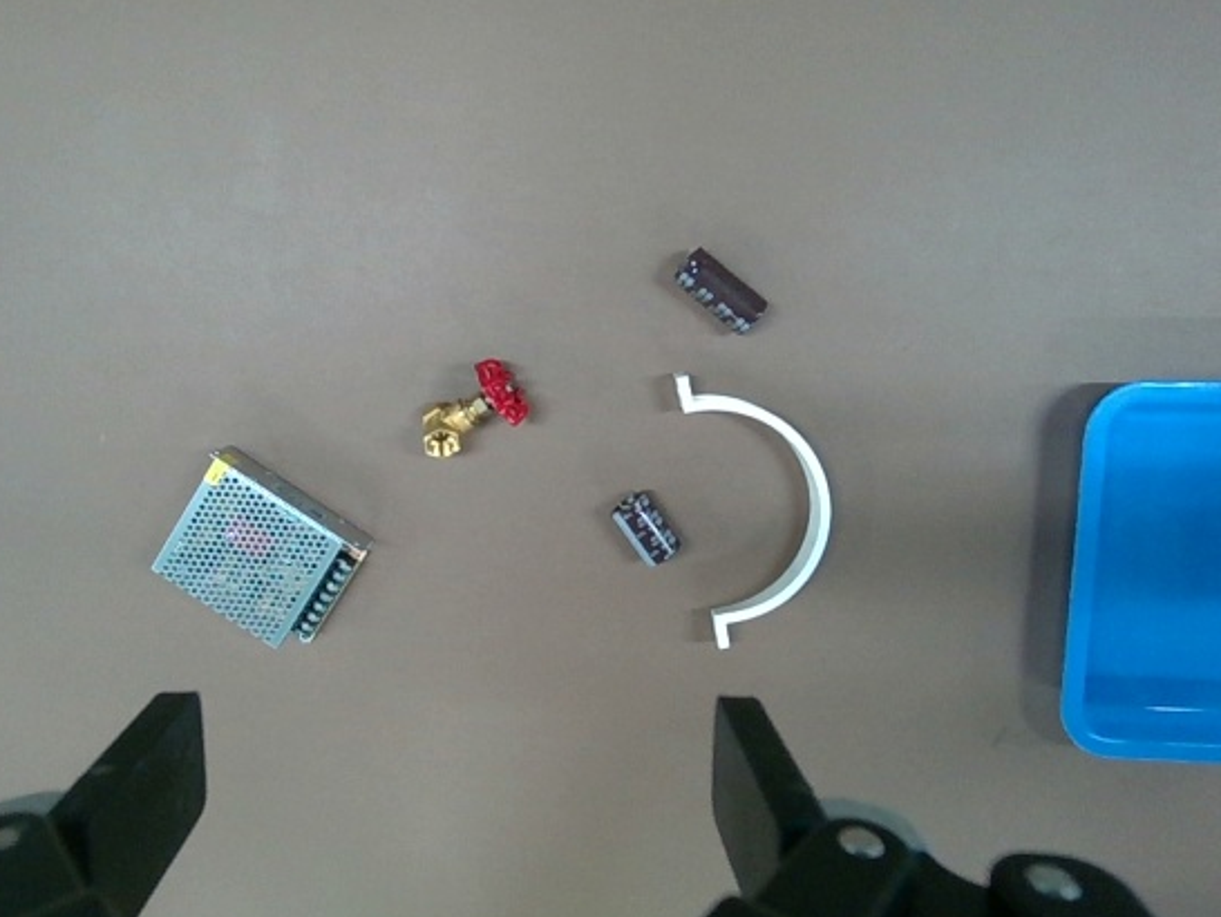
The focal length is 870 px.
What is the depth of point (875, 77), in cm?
58.5
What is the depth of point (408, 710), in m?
0.664
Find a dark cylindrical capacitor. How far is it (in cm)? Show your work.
Location: (723, 287)
Edge pixels: (683, 262), (757, 322)
Size in pixels = √((757 - 683)² + (322 - 262)²) = 95 px
Physical size ≈ 6.5 cm
Distance from the camera = focal length · physical size / size in pixels = 870 · 6.5 / 95 = 59.5 cm
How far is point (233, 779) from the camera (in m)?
0.681
